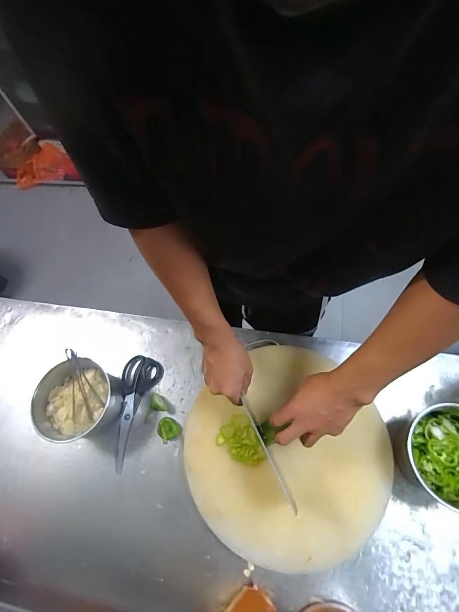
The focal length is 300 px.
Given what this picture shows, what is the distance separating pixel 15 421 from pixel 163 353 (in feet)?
1.092

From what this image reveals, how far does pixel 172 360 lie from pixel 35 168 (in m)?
1.984

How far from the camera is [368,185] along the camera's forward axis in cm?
25.8

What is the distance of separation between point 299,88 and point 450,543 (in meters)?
0.698

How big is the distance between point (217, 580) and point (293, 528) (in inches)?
6.19

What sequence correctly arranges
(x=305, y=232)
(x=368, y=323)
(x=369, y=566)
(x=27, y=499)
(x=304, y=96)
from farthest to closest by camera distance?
(x=368, y=323) > (x=27, y=499) > (x=369, y=566) > (x=305, y=232) > (x=304, y=96)

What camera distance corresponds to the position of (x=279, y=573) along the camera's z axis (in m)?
0.510

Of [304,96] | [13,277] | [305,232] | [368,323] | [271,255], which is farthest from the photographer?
[13,277]

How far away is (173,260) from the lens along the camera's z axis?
0.424 meters

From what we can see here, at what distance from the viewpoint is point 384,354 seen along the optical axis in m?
0.383

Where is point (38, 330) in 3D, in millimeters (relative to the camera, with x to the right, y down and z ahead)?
(-461, 59, 735)

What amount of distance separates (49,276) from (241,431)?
1797 millimetres

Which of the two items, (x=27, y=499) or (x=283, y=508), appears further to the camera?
(x=27, y=499)

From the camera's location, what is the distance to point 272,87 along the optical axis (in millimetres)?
210

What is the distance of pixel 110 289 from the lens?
7.368ft

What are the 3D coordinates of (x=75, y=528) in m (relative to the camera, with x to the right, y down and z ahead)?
(-0.279, 0.403, 0.551)

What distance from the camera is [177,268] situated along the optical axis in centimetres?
42.9

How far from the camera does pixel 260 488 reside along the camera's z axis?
1.753ft

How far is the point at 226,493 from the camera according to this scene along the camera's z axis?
21.11 inches

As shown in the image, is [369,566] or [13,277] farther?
[13,277]

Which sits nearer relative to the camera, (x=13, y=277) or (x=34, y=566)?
(x=34, y=566)

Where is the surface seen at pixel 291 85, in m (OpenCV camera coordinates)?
(0.043, -0.150, 0.208)

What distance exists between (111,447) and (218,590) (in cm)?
30.8
